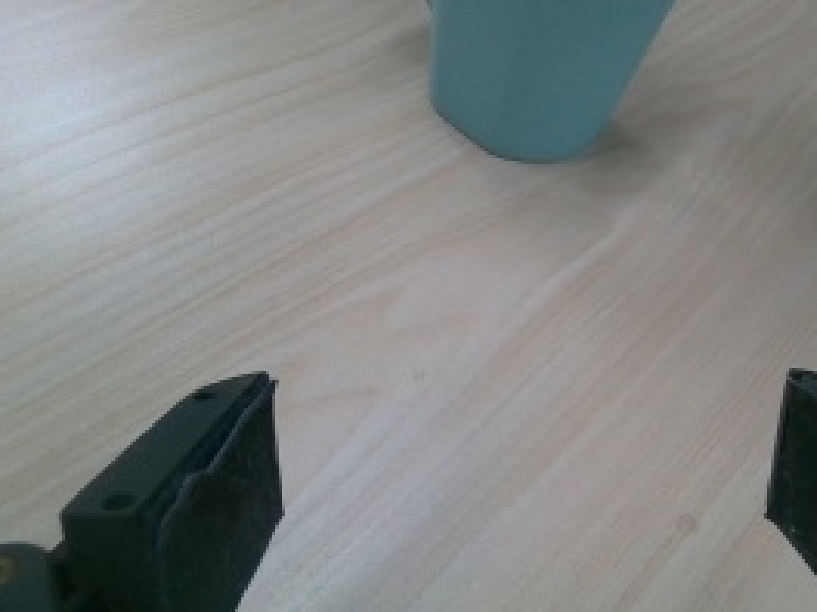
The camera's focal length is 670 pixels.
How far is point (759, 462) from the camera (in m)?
0.20
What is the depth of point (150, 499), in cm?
6.5
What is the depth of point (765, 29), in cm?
35.2
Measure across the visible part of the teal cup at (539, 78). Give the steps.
True size ≈ 7.1 cm
Edge pixels: (431, 78), (629, 78)
Size in pixels = 629 − 431 = 198 px
